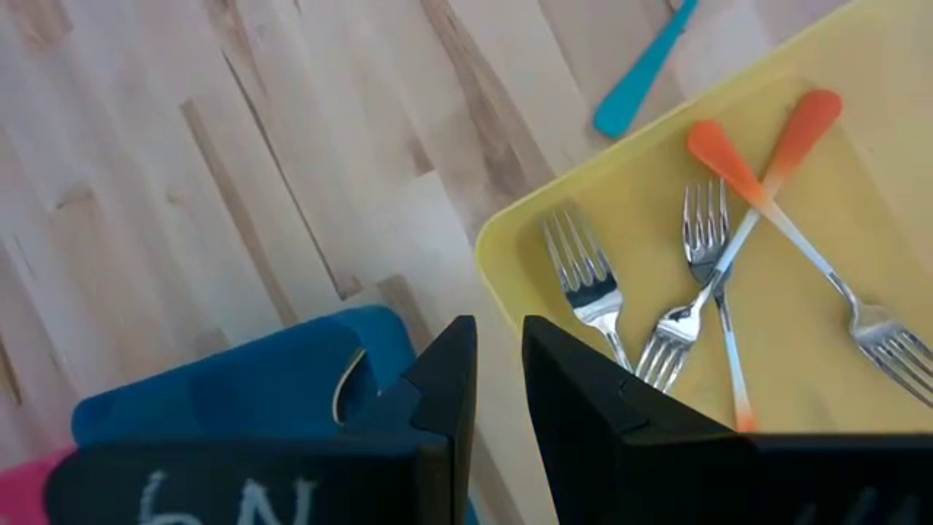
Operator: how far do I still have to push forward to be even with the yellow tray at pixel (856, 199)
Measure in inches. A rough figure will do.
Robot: Around 5 inches
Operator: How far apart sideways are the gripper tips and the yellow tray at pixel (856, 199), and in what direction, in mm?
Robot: Right by 178 millimetres
